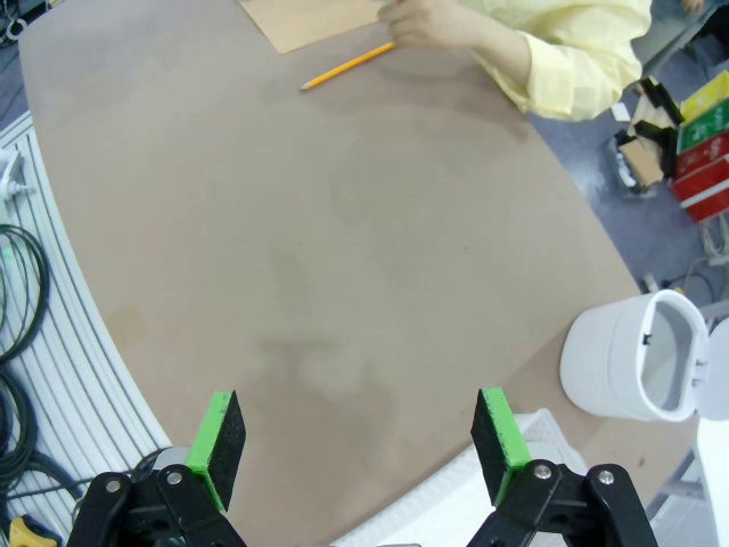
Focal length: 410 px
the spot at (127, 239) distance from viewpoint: 406 millimeters
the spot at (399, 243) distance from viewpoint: 455 millimeters
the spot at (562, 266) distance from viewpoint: 486 millimeters
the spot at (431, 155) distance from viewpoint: 484 millimeters
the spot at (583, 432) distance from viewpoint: 447 millimeters
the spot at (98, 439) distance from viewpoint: 478 millimeters
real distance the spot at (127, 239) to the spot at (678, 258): 2206 millimeters
